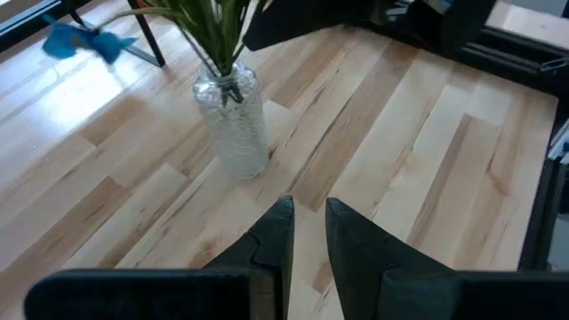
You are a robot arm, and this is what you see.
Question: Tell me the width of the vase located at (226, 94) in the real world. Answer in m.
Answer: Roughly 0.052 metres.

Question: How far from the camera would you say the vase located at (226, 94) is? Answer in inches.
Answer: Roughly 8.8 inches.

